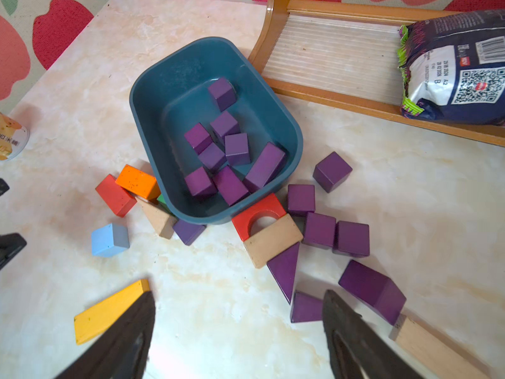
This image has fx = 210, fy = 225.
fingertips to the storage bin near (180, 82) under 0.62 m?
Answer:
Yes.
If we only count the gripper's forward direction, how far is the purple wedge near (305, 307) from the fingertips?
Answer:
About 2.7 in.
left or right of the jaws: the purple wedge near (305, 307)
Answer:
Right.
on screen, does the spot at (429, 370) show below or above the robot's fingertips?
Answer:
Below.
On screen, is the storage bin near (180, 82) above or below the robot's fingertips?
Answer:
Above.
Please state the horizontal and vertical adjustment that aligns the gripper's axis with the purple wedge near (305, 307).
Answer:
Right: 2.6 in and down: 3.9 in.
